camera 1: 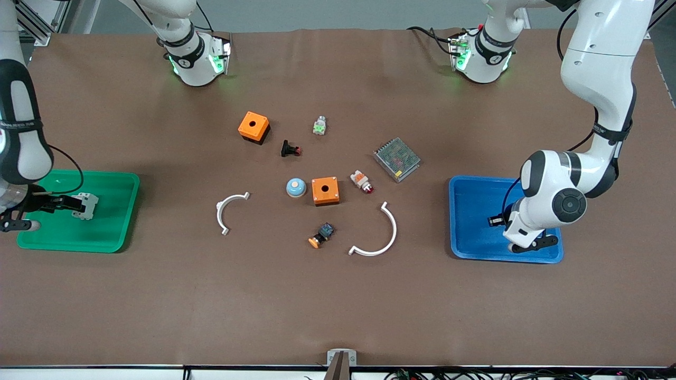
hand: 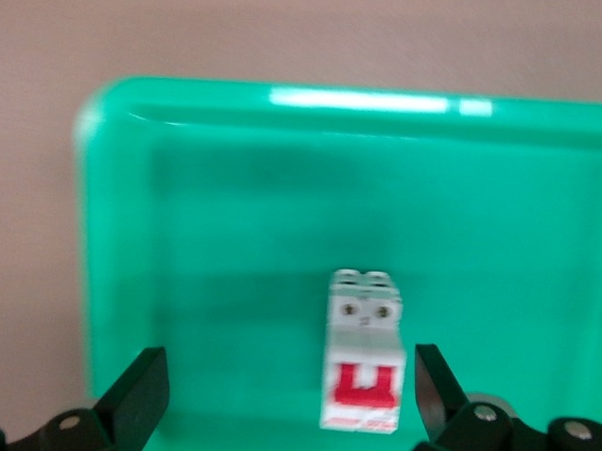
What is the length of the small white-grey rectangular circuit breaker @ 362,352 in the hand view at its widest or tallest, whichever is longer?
3.4 inches

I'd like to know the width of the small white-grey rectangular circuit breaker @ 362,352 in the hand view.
1.5 inches

